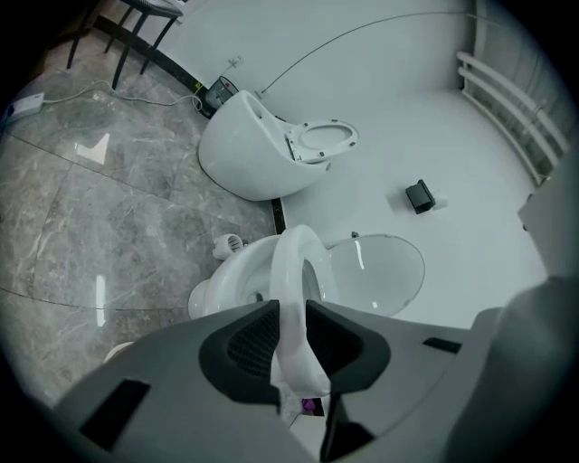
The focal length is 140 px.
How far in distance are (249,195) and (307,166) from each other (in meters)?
0.391

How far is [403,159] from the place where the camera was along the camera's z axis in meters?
0.780

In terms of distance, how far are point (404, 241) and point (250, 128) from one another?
0.787 m

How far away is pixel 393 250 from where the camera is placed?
49.6cm

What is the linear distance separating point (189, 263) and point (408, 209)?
119.3cm

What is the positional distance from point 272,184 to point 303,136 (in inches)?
15.10

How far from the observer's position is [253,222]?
887 millimetres

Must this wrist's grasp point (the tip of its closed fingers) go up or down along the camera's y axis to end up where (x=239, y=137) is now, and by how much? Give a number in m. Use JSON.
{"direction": "up", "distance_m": 0.437}

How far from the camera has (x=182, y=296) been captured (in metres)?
0.375

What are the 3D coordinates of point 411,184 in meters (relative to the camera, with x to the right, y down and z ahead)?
(0.808, -0.324, 0.729)

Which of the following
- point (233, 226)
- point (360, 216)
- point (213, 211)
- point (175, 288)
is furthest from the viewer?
point (360, 216)

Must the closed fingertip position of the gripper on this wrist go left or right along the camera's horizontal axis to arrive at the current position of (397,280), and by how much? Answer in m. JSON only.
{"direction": "right", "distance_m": 0.418}

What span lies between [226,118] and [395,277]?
94.6 centimetres

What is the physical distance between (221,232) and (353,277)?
2.071 ft

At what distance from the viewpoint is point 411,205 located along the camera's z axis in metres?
0.708

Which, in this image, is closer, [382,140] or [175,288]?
[175,288]

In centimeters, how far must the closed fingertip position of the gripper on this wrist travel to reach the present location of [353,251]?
49.4

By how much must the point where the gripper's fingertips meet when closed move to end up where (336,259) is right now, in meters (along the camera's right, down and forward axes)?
(0.173, 0.061, 0.436)

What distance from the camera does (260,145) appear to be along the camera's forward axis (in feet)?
1.638

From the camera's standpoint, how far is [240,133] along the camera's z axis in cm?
46.0

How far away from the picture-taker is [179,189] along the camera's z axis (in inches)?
18.75

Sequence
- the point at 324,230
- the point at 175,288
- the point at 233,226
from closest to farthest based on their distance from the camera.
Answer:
the point at 175,288 → the point at 233,226 → the point at 324,230

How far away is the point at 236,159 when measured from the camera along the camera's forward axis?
0.552m

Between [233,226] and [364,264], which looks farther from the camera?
[233,226]

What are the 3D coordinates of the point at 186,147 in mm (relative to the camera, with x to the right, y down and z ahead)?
(-552, -439, 543)

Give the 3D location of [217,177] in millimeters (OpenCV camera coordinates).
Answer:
(-394, -284, 641)

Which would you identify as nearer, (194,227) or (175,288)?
(175,288)
